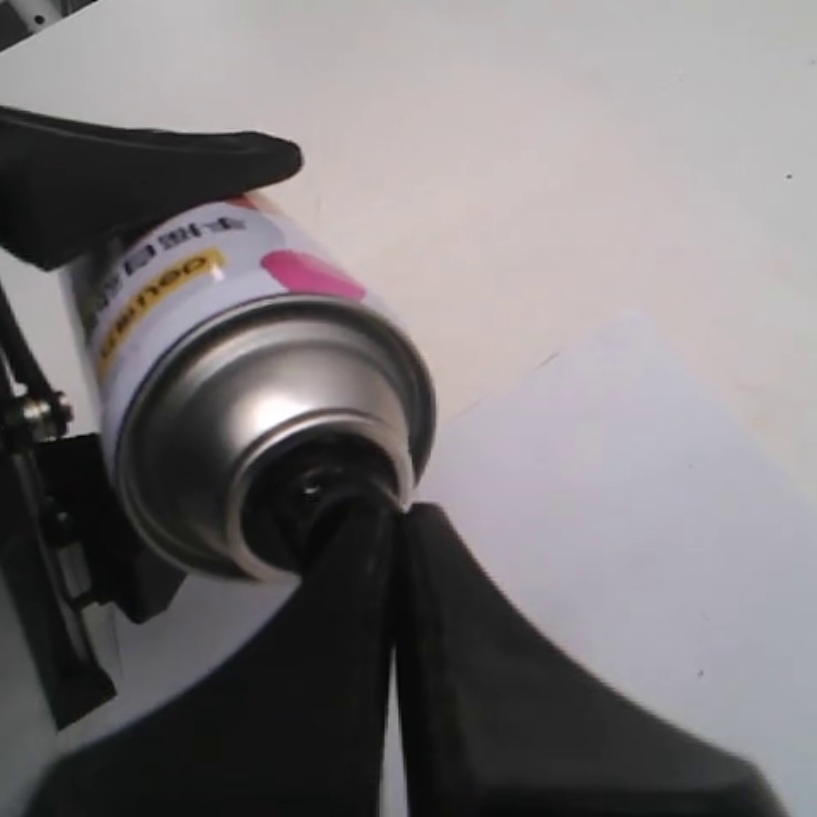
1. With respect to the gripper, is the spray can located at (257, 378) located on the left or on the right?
The answer is left.
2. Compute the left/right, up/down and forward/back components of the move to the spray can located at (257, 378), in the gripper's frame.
Go 2.3cm left, 2.3cm up and 3.3cm forward.
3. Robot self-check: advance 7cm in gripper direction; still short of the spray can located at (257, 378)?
Nope
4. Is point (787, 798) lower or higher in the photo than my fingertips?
In the photo, point (787, 798) appears lower than the fingertips.
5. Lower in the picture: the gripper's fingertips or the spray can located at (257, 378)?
The gripper's fingertips are lower in the picture.
